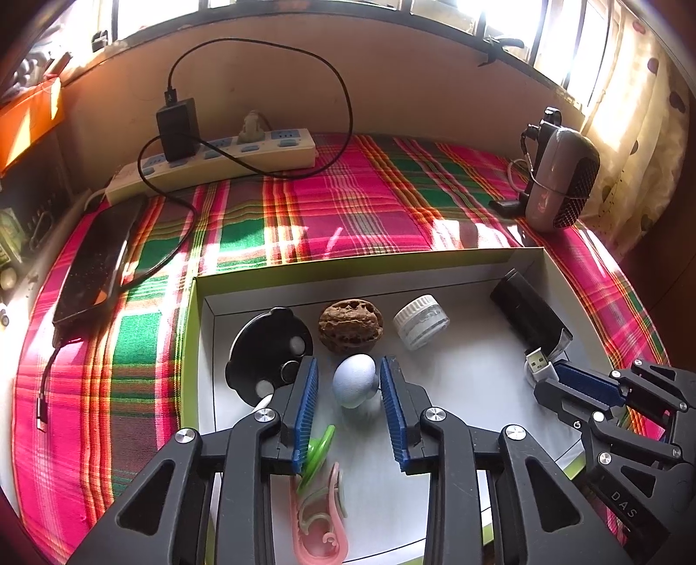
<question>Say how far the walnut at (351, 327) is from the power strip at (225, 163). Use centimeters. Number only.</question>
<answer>22.8</answer>
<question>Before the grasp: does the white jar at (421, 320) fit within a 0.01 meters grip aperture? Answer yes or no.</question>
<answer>no</answer>
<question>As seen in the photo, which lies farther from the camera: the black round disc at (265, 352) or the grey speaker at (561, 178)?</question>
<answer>grey speaker</answer>
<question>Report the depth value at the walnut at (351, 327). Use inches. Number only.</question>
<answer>4.9</answer>
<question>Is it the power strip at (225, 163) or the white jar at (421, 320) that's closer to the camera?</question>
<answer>white jar</answer>
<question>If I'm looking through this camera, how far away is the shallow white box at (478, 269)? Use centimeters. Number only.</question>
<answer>17.0</answer>
